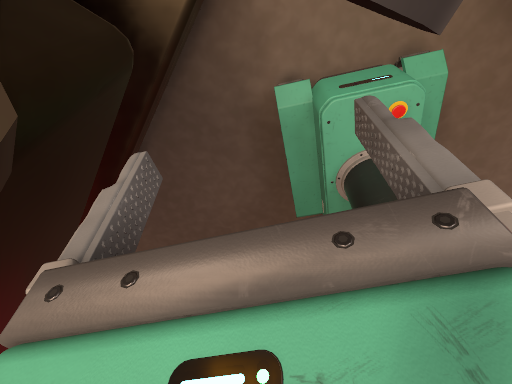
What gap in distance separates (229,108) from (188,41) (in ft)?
0.746

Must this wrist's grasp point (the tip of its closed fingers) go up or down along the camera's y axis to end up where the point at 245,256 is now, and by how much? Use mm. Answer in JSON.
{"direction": "down", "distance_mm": 42}

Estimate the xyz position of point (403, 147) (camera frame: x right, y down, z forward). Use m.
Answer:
(0.053, -0.016, 0.099)

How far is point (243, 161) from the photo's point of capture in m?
1.059

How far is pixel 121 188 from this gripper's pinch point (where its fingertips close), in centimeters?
6.8

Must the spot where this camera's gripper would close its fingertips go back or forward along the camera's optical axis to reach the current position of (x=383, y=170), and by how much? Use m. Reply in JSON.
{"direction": "back", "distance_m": 0.034}

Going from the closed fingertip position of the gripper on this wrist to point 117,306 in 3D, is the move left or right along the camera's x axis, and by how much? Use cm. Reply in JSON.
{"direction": "left", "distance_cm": 2.7}

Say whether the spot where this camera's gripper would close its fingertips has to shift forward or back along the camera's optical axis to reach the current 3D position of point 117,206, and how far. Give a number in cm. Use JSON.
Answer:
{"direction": "back", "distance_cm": 3.4}

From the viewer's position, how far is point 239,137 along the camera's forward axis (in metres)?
0.995

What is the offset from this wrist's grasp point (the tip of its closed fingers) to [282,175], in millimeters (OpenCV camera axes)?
(109, -39, 950)

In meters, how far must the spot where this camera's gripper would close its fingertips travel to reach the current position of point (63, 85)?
0.265

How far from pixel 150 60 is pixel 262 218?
779mm

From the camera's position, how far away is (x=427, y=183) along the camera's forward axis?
8.3 centimetres

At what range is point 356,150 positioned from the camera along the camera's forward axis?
2.490ft

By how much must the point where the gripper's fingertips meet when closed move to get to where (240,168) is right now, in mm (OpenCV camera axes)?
(-57, -65, 928)

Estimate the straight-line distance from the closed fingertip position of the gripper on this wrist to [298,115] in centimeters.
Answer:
69.9

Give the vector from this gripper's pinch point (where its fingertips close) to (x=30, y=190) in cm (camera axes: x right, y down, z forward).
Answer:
(-24.1, 2.5, 14.9)

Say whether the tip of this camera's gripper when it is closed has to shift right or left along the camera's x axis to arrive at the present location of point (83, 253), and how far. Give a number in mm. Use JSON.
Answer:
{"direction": "left", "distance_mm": 58}

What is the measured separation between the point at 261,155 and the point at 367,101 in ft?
3.013

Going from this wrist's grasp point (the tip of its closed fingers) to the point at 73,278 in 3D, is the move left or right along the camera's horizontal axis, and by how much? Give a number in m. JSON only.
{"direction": "left", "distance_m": 0.044}
